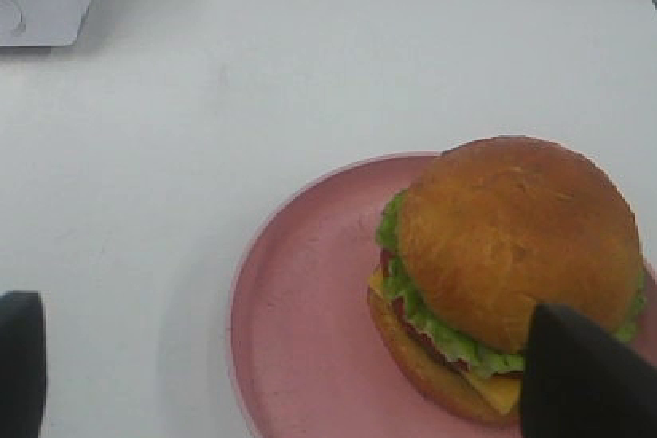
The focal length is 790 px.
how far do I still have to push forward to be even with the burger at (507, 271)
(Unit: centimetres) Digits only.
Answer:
16.7
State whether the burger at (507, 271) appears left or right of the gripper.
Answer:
right
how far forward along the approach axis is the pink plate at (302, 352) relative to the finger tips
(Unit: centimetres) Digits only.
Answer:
21.8
